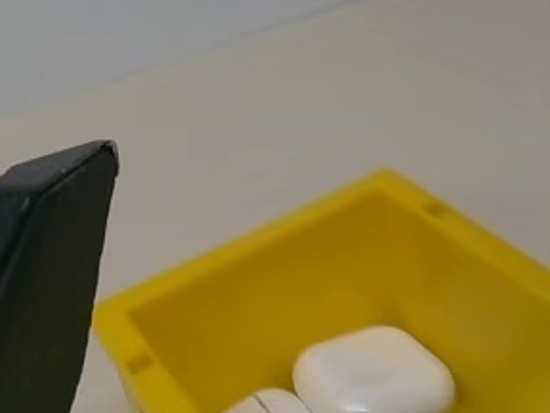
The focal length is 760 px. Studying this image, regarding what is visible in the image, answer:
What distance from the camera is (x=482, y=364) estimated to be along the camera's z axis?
242 millimetres

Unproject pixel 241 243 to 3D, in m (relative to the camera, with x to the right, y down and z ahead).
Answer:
(-0.011, 0.012, 0.254)

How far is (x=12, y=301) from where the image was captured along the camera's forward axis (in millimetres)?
68

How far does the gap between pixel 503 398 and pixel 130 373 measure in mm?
114

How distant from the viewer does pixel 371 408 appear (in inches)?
9.61

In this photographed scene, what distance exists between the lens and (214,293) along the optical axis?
0.25 metres

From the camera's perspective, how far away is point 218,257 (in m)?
0.25

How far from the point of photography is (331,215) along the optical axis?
0.862 ft

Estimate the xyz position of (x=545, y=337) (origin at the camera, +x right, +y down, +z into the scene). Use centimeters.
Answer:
(7.5, 3.6, 21.2)

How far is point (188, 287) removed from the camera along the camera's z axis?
0.24m

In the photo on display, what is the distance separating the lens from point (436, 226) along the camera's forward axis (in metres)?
0.24

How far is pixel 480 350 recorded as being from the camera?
0.790 ft

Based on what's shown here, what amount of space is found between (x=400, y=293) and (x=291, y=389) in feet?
0.17

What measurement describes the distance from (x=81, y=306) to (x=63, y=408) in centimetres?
1.1

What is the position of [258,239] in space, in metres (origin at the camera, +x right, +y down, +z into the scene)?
(-0.005, 0.011, 0.255)
